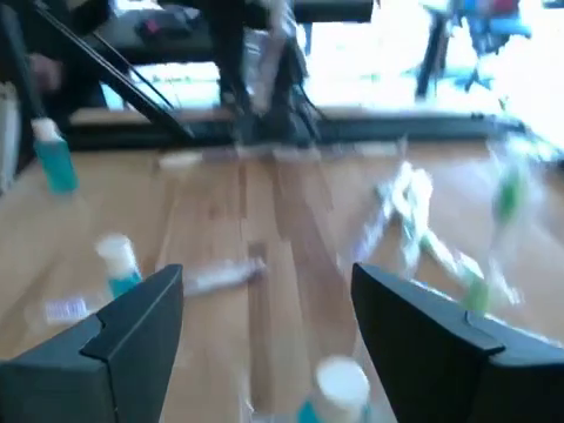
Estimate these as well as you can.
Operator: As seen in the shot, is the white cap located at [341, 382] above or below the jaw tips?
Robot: In the shot, the white cap located at [341, 382] is below the jaw tips.
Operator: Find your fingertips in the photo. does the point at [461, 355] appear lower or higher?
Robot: In the photo, the point at [461, 355] appears lower than the fingertips.
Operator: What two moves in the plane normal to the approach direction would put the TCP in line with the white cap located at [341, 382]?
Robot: It needs 3.2 cm to the right and 6.6 cm down.
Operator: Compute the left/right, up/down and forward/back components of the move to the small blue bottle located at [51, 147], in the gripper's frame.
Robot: The hand-frame displacement from the fingertips to the small blue bottle located at [51, 147] is 23.1 cm to the left, 3.1 cm down and 34.6 cm forward.
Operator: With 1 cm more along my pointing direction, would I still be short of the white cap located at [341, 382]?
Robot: yep
